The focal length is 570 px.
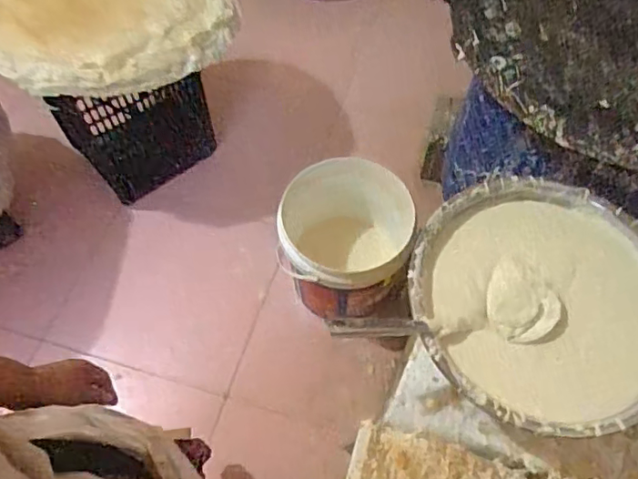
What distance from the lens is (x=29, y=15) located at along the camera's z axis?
4.362ft

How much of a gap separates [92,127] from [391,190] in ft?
2.45

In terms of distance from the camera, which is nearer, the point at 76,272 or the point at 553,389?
the point at 553,389

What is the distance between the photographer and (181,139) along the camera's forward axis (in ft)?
5.36

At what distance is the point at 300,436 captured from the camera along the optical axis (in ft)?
4.40

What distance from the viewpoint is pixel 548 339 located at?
79.4 centimetres

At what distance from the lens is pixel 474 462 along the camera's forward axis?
2.641 ft

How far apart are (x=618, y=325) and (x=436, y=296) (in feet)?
0.85

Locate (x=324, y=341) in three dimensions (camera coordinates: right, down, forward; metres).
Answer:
(0.015, 0.258, 1.449)

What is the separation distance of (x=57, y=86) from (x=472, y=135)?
84.5 centimetres

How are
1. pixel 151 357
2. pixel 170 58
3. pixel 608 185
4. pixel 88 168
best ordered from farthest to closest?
pixel 88 168 → pixel 151 357 → pixel 170 58 → pixel 608 185

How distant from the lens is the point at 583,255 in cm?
84.2

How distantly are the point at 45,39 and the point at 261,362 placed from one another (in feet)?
3.01

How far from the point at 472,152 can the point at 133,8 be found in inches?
34.89

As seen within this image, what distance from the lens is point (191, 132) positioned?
1636mm

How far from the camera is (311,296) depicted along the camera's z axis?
52.68 inches

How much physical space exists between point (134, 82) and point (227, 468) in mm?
873

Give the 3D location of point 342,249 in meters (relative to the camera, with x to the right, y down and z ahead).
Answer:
(0.065, 0.028, 1.536)

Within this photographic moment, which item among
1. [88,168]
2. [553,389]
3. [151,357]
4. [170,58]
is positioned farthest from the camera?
[88,168]

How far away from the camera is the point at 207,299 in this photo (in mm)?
1556

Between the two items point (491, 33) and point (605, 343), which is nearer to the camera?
point (605, 343)

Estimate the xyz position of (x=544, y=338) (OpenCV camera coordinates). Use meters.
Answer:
(0.321, 0.140, 0.796)

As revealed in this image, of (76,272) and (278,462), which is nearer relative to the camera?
(278,462)
